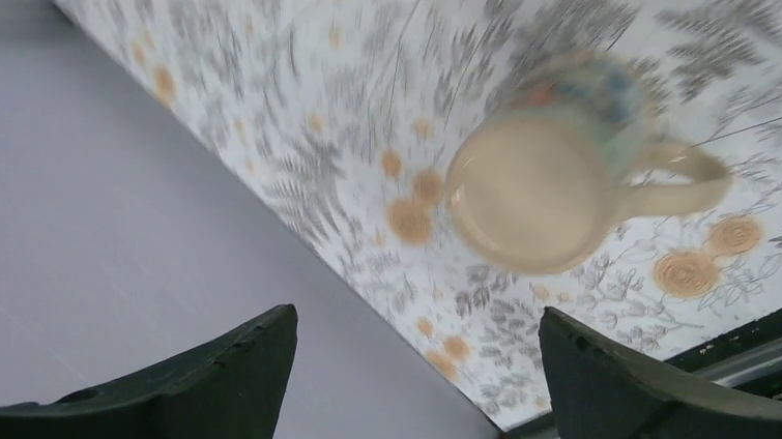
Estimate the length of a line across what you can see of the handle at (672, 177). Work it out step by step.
Actual size ≈ 5.0 cm
Edges: (669, 140), (676, 215)
Apparent size = sqrt((676 - 669)^2 + (215 - 140)^2) = 75 px
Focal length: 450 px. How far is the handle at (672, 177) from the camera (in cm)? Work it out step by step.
Depth = focal length * actual size / apparent size = 450 * 5.0 / 75 = 30.0 cm
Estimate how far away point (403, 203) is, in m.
0.39
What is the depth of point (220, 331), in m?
0.43
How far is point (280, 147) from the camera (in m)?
0.43
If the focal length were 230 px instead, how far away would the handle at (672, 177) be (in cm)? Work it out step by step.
Depth = focal length * actual size / apparent size = 230 * 5.0 / 75 = 15.3 cm
